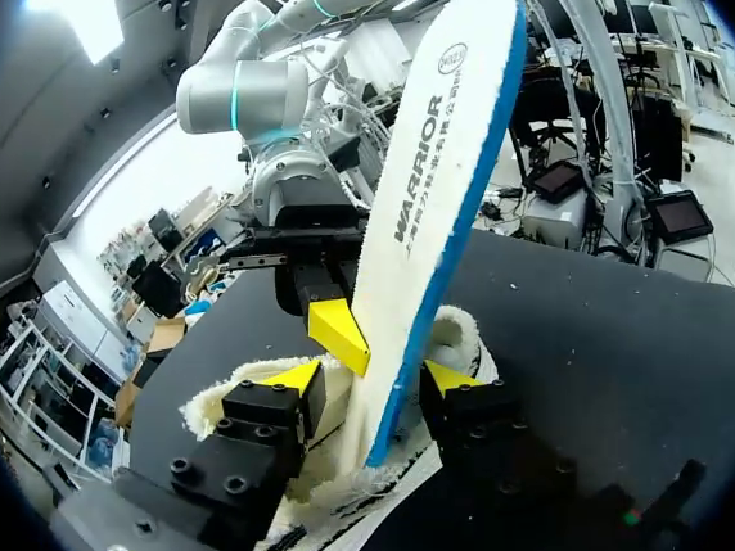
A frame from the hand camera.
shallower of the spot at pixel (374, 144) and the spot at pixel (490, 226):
the spot at pixel (490, 226)
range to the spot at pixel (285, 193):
201 millimetres
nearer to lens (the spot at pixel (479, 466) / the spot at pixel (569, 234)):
the spot at pixel (479, 466)
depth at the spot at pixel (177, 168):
3331 millimetres
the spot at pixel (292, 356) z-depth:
273 millimetres
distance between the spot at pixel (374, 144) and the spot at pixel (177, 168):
3523 millimetres
